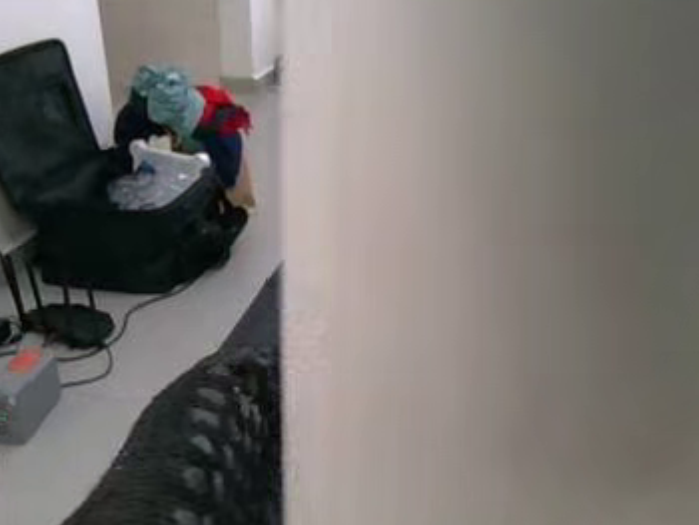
Depth estimate for the point at column 680, row 86, please.
roughly 48 mm

Depth estimate for the point at column 464, row 298, please.
roughly 53 mm

Depth estimate for the point at column 592, row 20, please.
roughly 48 mm

Depth estimate for the point at column 218, row 448, please.
roughly 69 mm

